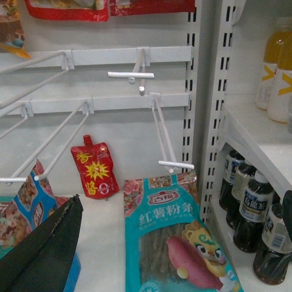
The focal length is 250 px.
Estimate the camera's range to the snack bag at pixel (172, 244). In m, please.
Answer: 0.458 meters
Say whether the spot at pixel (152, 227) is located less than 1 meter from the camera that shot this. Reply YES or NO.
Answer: YES
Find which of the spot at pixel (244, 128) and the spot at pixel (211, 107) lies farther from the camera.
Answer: the spot at pixel (211, 107)
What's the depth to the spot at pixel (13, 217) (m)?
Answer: 0.323 meters
